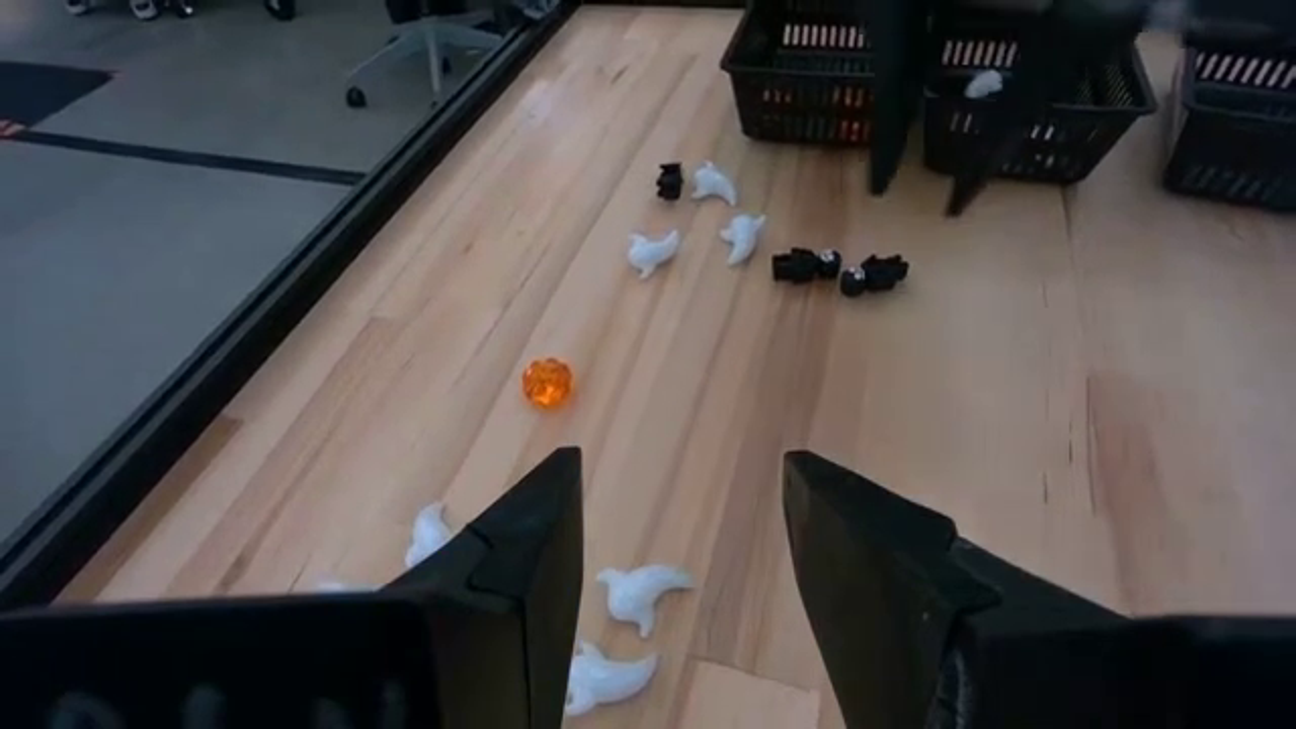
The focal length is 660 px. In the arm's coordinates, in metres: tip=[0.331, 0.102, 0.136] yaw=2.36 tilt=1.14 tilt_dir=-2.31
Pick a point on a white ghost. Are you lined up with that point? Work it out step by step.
White ghost: pixel (636, 586)
Going straight down, the gripper lands: below the picture
Error right in the picture: about -0.028 m
Error up in the picture: about 0.050 m
Picture right, in the arm's axes = (cos(yaw), sin(yaw)) = (cos(2.36), sin(2.36)) = (-0.710, 0.704)
Picture up, in the arm's axes = (-sin(yaw), cos(yaw)) = (-0.704, -0.710)
Move = error right * picture right + error up * picture up = -0.028 * (-0.710, 0.704) + 0.050 * (-0.704, -0.710) = (-0.015, -0.055) m
Goal = tip + move = (0.331, 0.102) + (-0.015, -0.055) = (0.316, 0.047) m
Distance to move = sqrt((-0.015)^2 + (-0.055)^2) = 0.057 m
Lined up (within 0.02 m)? 0.057 >= 0.02, so no
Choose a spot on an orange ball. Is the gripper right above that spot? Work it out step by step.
Orange ball: pixel (547, 377)
Going straight down, the gripper lands: below the picture
Error right in the picture: about -0.069 m
Error up in the picture: about 0.147 m
Picture right, in the arm's axes = (cos(yaw), sin(yaw)) = (cos(2.36), sin(2.36)) = (-0.710, 0.704)
Picture up, in the arm's axes = (-sin(yaw), cos(yaw)) = (-0.704, -0.710)
Move = error right * picture right + error up * picture up = -0.069 * (-0.710, 0.704) + 0.147 * (-0.704, -0.710) = (-0.054, -0.153) m
Goal = tip + move = (0.331, 0.102) + (-0.054, -0.153) = (0.277, -0.051) m
Distance to move = sqrt((-0.054)^2 + (-0.153)^2) = 0.162 m
Lined up (within 0.02 m)? 0.162 >= 0.02, so no
